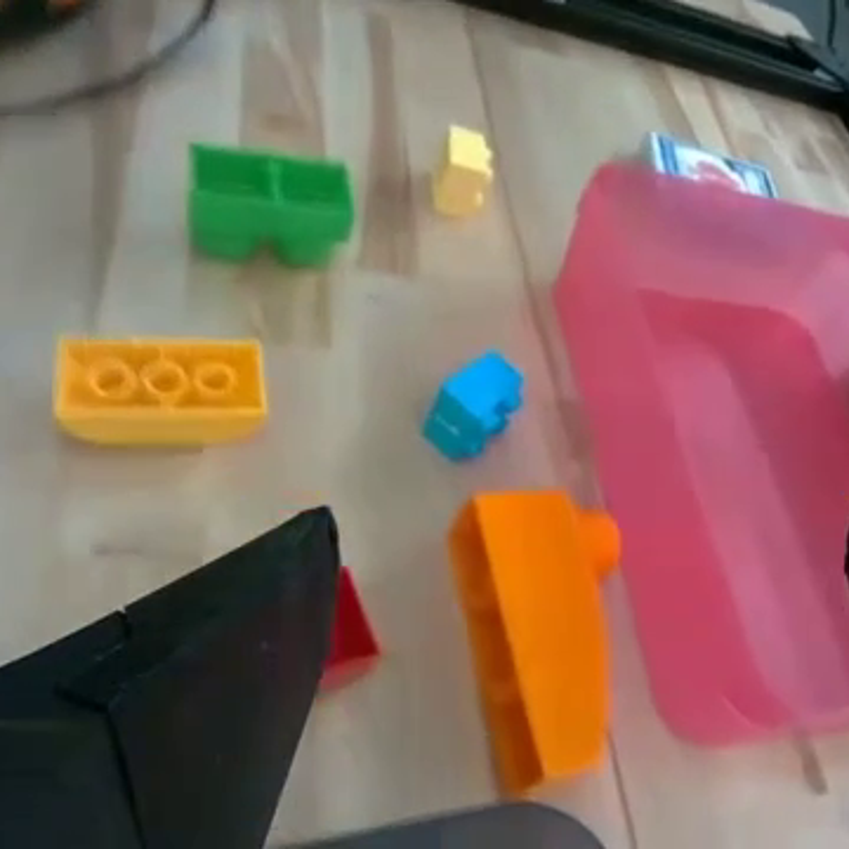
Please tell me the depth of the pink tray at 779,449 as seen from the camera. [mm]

approx. 383 mm

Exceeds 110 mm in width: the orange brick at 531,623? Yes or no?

no

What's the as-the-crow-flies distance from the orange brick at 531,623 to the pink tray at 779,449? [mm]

approx. 192 mm

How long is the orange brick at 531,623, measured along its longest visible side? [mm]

approx. 92 mm

